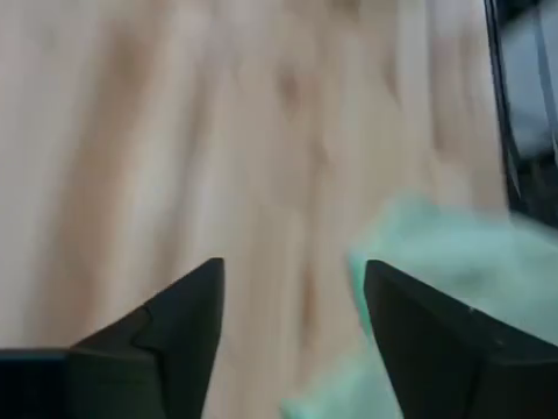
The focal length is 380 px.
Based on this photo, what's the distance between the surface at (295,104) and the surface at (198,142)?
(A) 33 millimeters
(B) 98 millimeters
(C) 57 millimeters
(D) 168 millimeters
(B) 98 millimeters
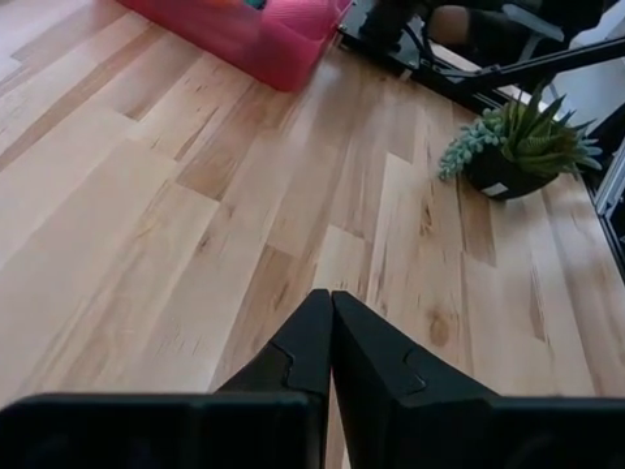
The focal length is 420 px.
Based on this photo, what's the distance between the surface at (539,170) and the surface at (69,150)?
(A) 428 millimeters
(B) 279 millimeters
(A) 428 millimeters
